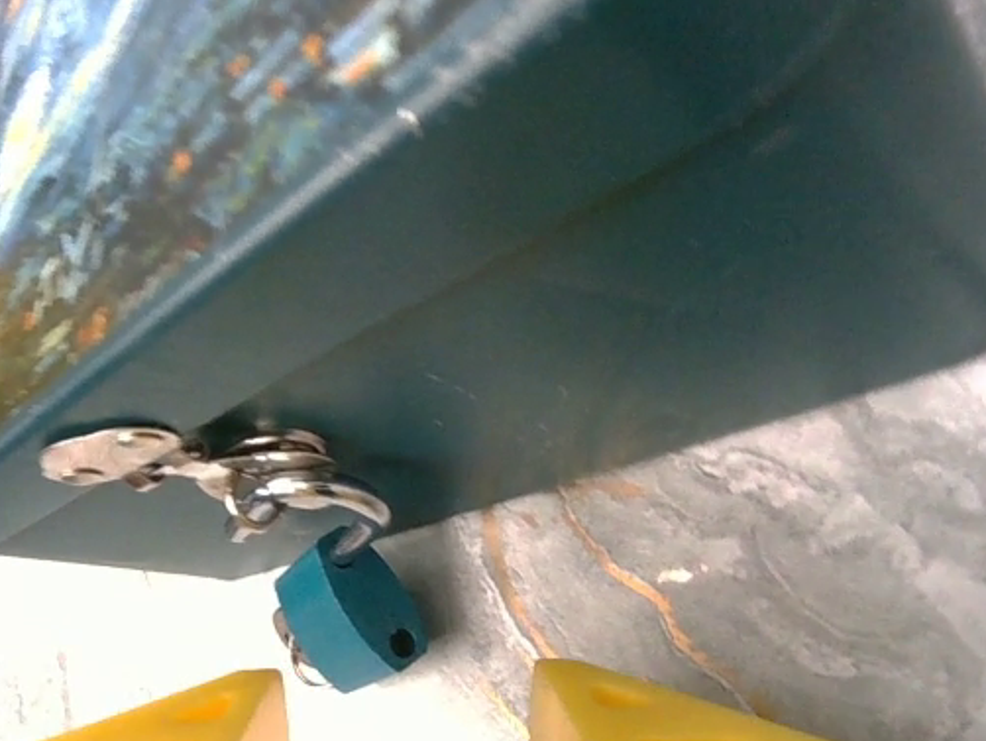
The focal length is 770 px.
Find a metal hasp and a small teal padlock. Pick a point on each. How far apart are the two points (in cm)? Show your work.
Metal hasp: pixel (191, 458), depth ≈ 9.2 cm
Small teal padlock: pixel (352, 616), depth ≈ 11.6 cm
Difference in the image plane ≈ 3.1 cm
Depth difference = 11.6 − 9.2 = 2.4 cm
Distance = √(difference in the image plane² + depth difference²) = √(3.1² + 2.4²) = 3.9 cm
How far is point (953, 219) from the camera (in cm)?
6.3
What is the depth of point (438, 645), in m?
0.131
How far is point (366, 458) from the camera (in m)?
0.107
